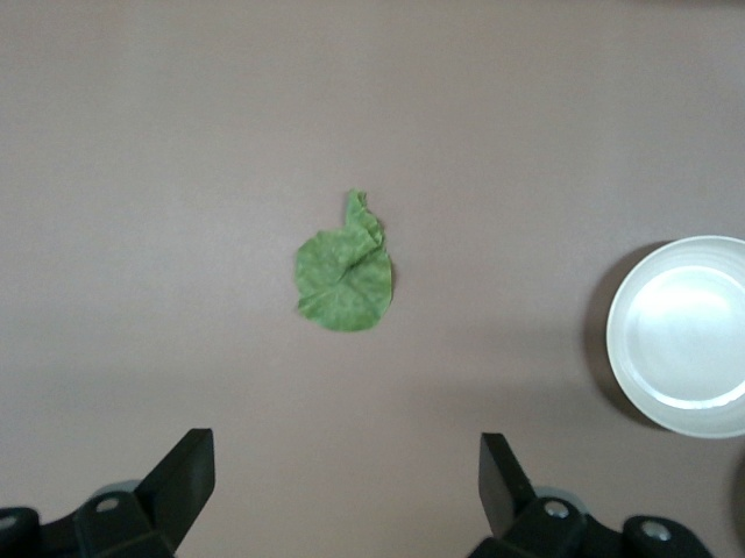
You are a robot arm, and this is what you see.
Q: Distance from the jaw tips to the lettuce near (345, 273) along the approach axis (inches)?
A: about 12.3 inches
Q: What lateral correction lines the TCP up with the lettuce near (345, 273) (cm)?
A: left: 2.3 centimetres
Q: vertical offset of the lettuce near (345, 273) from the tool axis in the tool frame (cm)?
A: up: 4.6 centimetres
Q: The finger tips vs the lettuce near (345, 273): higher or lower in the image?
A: lower
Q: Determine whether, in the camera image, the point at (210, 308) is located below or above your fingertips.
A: above
